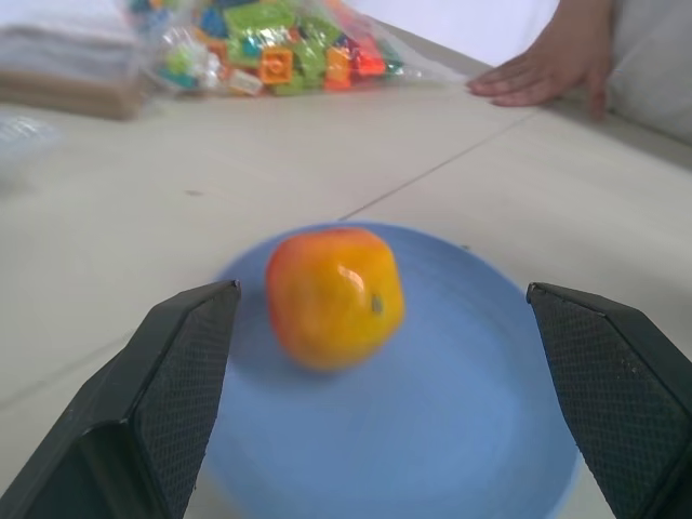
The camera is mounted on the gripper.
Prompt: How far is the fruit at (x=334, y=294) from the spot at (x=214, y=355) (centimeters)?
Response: 9.8 cm

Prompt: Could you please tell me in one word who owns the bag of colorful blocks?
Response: Unknown

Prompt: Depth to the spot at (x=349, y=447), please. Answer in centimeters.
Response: 18.5 cm

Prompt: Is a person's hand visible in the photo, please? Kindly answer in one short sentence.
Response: Yes, a person's hand is visible.

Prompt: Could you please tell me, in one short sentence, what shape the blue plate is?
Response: The blue plate is round.

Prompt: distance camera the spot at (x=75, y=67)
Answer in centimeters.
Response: 41.8 cm

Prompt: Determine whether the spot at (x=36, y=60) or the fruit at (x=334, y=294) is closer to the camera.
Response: the fruit at (x=334, y=294)

